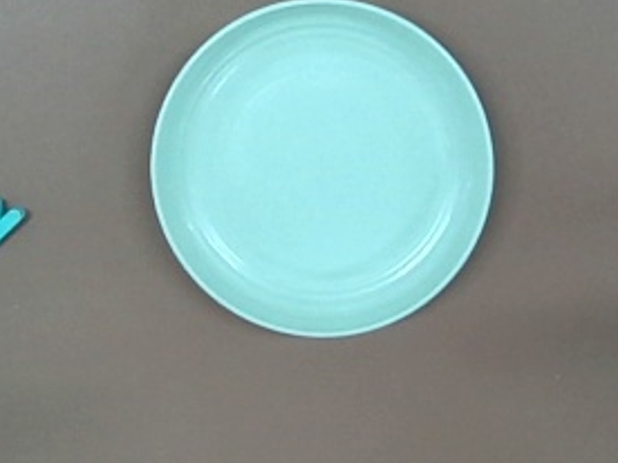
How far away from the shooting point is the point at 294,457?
57.0 cm

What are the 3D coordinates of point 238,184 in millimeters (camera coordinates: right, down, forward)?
(-42, -28, 528)

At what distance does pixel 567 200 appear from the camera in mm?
525

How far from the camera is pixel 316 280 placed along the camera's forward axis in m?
0.54

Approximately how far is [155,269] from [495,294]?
0.700 feet

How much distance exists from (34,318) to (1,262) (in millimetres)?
41

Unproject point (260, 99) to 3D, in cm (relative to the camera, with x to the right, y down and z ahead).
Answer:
(-2.8, -7.8, 51.6)

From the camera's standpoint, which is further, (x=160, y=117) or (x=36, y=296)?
(x=36, y=296)

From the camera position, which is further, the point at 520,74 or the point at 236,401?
the point at 236,401

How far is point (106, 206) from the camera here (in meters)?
0.54

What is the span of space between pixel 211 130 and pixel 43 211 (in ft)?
0.39

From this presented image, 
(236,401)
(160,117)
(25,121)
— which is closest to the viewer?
(160,117)

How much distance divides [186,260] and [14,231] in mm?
115

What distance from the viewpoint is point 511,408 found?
556 mm

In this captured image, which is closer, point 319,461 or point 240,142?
point 240,142

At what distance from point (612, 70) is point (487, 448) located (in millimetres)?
252

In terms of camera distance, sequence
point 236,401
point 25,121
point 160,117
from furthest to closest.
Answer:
point 236,401
point 25,121
point 160,117

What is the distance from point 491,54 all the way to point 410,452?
0.26 meters

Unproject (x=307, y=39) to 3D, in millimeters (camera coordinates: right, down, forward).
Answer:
(0, -112, 505)

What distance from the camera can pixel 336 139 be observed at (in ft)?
1.71

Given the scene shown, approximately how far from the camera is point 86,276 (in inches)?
21.65

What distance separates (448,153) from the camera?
0.51m

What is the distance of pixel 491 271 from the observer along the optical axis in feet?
1.76
